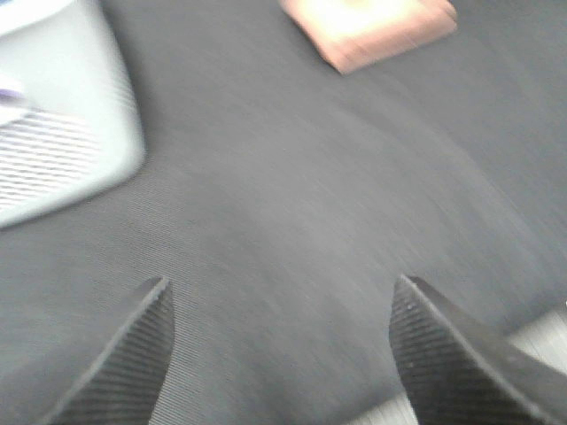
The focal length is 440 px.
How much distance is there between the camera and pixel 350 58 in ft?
1.788

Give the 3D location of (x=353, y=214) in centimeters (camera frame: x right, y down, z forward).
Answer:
(6.8, 2.1, 41.8)

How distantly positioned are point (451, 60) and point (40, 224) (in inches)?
19.67

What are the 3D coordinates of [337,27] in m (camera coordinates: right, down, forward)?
(0.070, -0.211, 0.558)

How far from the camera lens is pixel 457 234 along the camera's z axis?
0.401 m

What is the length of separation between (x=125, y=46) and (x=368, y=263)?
0.435 m

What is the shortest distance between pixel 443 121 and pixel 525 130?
0.279 feet

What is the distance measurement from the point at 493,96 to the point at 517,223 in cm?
17.5

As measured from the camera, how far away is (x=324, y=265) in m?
0.387

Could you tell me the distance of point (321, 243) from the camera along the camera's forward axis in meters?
0.401

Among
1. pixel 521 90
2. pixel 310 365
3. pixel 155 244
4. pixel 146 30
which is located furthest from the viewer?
pixel 146 30

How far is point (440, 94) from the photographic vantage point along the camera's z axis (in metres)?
0.514

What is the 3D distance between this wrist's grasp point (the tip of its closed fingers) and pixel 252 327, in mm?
248

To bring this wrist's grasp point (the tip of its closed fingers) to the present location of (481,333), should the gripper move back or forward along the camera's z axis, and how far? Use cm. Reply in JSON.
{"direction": "back", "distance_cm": 3.3}

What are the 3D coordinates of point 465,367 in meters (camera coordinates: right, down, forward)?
(0.033, 0.032, 0.080)

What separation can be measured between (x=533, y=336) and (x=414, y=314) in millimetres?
302

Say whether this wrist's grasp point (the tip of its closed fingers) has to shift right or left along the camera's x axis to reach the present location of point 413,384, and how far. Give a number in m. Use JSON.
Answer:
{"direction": "right", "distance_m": 0.032}

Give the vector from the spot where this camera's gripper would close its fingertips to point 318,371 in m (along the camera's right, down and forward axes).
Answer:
(0.028, 0.103, 0.212)

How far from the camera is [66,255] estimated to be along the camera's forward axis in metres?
0.402

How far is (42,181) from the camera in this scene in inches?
14.97

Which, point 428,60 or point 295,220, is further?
point 428,60

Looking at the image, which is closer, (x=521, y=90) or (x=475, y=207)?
(x=475, y=207)

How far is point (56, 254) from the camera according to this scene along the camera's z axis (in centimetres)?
40.3

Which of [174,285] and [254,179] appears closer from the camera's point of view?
[174,285]

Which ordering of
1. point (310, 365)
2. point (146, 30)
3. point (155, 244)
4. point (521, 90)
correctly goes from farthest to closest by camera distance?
point (146, 30), point (521, 90), point (155, 244), point (310, 365)

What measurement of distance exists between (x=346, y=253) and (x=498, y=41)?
0.376 m

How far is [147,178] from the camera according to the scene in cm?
45.2
